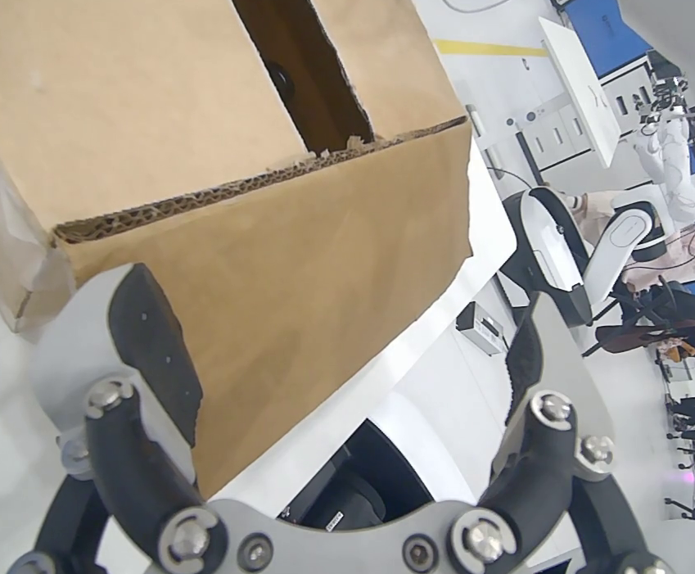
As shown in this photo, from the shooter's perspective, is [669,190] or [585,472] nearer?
[585,472]

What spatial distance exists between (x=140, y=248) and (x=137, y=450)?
0.206 feet

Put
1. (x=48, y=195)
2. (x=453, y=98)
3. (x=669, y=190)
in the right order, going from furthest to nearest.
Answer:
(x=669, y=190)
(x=453, y=98)
(x=48, y=195)

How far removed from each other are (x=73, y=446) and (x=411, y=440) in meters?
0.802

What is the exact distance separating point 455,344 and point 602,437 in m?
1.616

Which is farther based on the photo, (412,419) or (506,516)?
(412,419)

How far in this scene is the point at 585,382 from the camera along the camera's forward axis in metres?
0.092

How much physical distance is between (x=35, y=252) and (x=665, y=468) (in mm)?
5230

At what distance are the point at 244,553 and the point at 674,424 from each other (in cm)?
548.5

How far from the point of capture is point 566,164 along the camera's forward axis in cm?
280.0

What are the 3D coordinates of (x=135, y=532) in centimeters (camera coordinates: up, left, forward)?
(-4.0, 3.5, 6.3)

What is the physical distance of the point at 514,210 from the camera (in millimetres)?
1878

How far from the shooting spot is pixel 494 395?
173.2cm

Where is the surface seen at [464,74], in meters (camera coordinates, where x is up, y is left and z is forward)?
(1.376, -0.758, 2.487)

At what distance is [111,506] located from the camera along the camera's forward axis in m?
0.065

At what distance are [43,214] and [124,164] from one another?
28 mm

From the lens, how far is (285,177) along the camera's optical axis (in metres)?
0.158

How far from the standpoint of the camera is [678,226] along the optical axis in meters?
1.563

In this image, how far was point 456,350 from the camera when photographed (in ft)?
5.347

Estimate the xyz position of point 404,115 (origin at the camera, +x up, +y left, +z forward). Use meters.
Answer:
(0.115, -0.038, 0.257)

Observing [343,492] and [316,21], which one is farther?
[343,492]

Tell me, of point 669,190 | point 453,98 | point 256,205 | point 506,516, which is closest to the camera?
point 506,516

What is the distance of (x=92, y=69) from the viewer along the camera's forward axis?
0.116 meters
